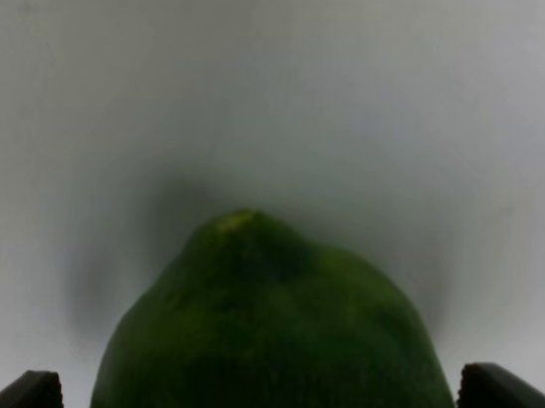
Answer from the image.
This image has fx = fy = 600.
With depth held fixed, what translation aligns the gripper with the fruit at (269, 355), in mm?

right by 0 and up by 24

